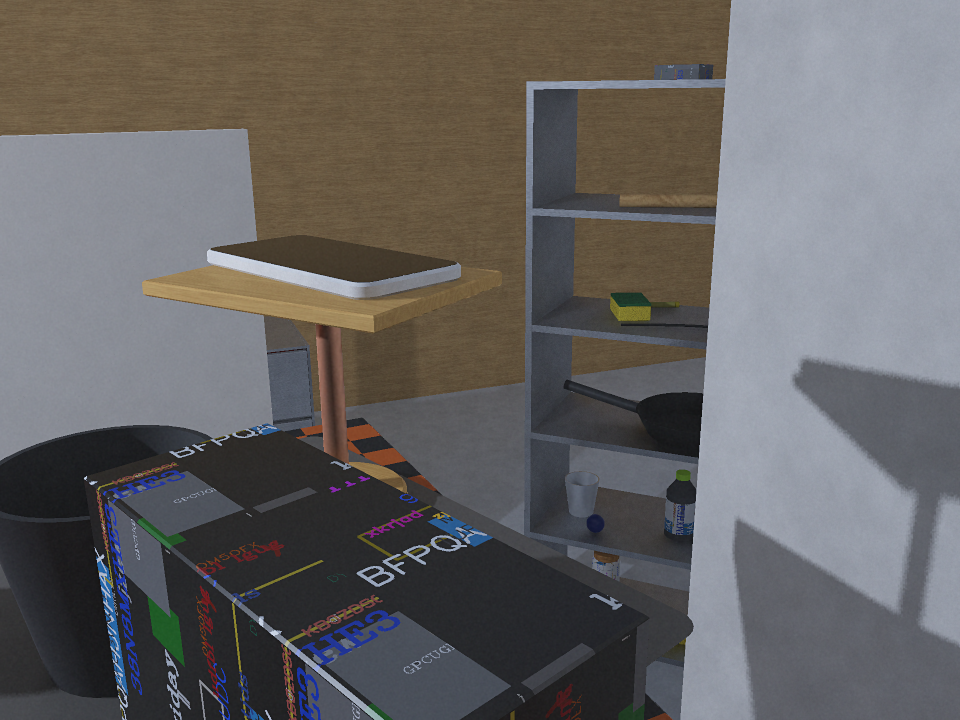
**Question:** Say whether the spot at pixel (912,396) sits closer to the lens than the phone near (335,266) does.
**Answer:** no

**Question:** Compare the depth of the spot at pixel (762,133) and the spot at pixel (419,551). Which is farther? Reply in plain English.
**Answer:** The spot at pixel (762,133), it's more distant.

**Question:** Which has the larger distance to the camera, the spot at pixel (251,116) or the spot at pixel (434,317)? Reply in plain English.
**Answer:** I think the spot at pixel (434,317).

